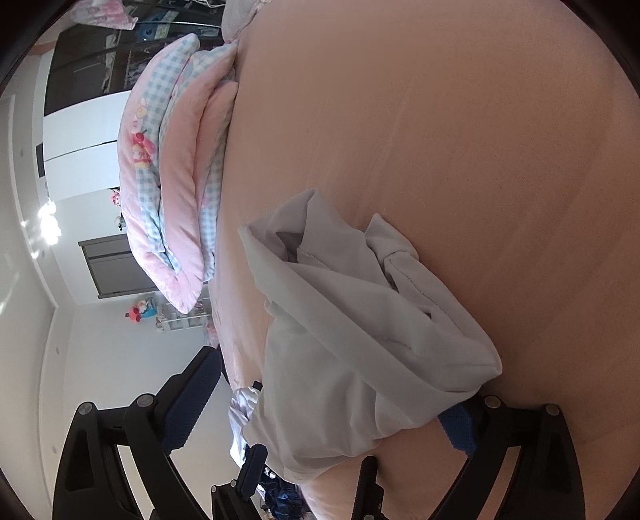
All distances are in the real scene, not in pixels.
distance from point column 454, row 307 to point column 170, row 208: 74.0 cm
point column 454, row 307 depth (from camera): 8.0 cm
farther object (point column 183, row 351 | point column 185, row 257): point column 183, row 351
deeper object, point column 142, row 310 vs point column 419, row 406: point column 142, row 310
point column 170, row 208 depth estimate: 60.1 cm
